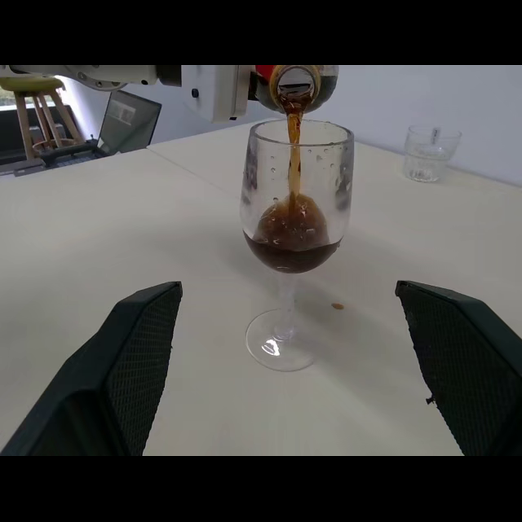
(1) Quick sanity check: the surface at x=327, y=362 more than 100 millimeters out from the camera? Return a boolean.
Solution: true
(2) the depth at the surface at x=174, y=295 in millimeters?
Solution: approximately 96 millimeters
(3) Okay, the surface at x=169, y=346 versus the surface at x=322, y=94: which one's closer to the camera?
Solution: the surface at x=169, y=346
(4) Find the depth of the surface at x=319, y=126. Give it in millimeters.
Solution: approximately 201 millimeters
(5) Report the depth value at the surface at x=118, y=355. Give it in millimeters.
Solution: approximately 61 millimeters
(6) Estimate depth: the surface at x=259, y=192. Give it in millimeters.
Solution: approximately 199 millimeters
